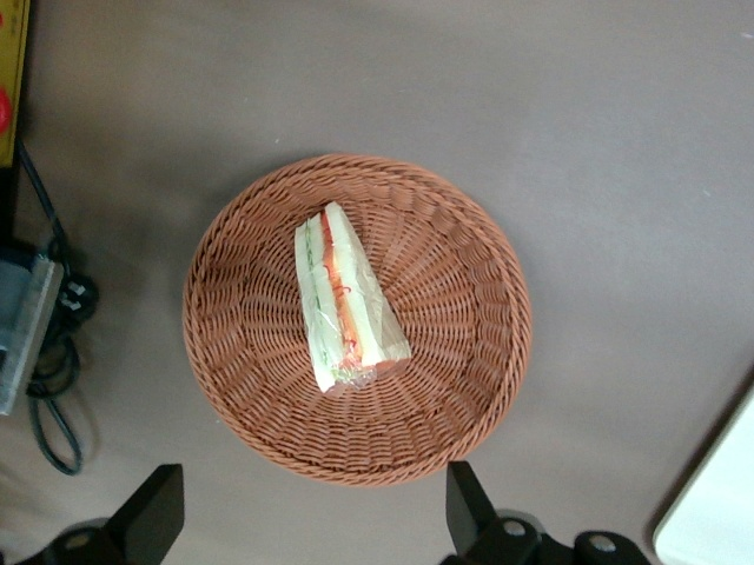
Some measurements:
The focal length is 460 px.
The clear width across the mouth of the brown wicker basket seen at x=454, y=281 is 27.3 centimeters.
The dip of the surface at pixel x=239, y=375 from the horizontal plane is 57 degrees.
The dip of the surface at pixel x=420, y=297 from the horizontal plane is 6 degrees.
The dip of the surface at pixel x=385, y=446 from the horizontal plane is 60 degrees.
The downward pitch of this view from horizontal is 76 degrees.
